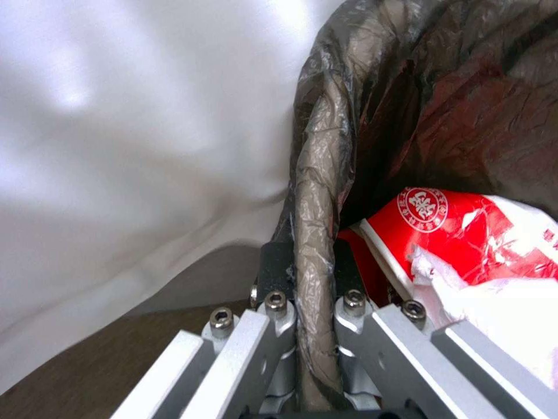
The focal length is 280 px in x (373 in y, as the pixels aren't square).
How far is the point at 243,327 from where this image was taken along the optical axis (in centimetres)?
8.7

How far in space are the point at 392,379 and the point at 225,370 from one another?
4.7cm

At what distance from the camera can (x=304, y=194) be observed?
0.349 feet

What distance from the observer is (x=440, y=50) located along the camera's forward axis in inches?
5.92

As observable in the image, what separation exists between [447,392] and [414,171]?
16.8 cm

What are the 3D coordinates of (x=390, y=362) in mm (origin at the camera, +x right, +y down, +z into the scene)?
(32, 32, 81)

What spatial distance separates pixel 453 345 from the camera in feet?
0.260

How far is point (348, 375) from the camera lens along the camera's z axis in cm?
9.8

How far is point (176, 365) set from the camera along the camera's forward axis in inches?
3.11

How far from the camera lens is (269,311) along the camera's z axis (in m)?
0.101

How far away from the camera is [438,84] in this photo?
0.164 m

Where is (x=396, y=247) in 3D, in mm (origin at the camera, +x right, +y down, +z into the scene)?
(76, 17, 180)

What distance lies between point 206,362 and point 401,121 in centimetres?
15.8

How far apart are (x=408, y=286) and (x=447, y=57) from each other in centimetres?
9.9

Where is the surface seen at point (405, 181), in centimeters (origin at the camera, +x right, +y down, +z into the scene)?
(9.8, -1.8, 21.7)

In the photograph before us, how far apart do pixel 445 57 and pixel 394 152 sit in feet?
0.180

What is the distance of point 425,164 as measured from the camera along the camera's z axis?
20.6 centimetres
